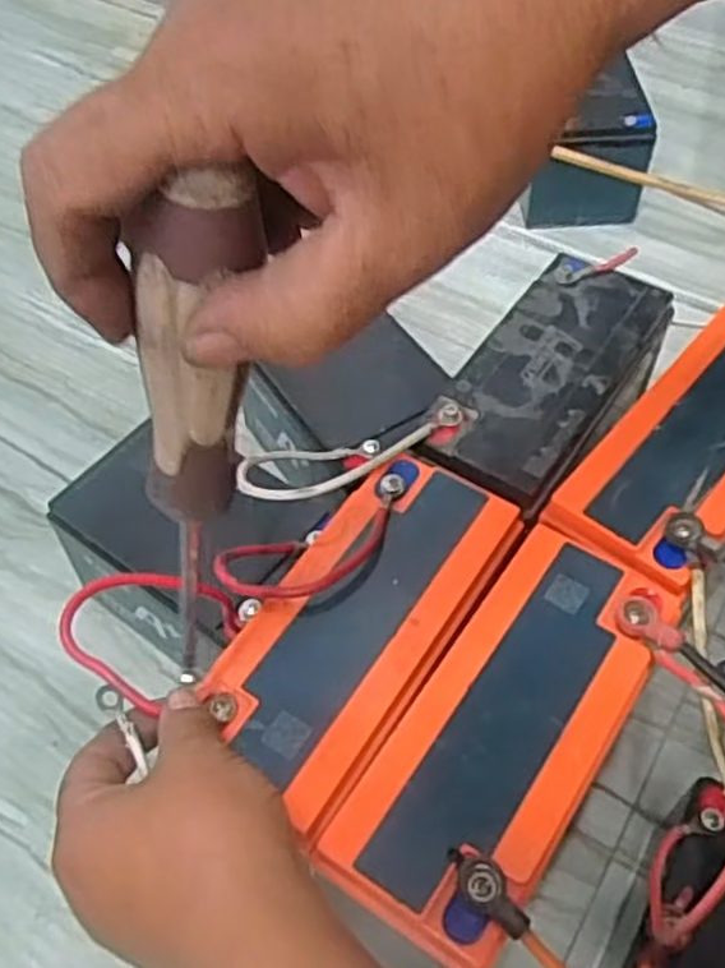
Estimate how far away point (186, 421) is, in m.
0.251
